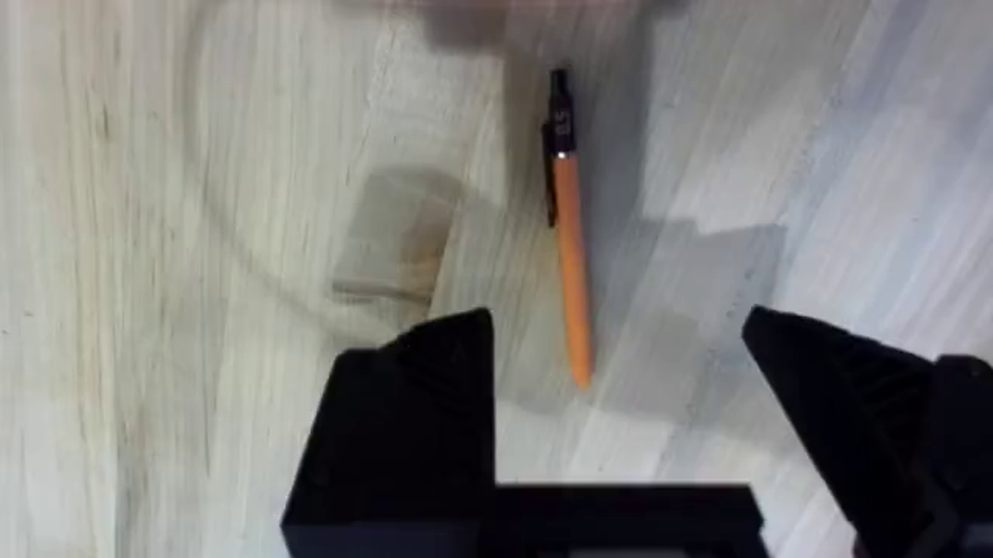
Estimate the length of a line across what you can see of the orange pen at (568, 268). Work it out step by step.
Real span ≈ 14.2 cm
Edges: (553, 72), (578, 384)
Span in the image = √((578 - 553)² + (384 - 72)²) = 313 px
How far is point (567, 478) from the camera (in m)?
0.305
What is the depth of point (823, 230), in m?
0.254
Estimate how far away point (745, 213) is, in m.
0.251
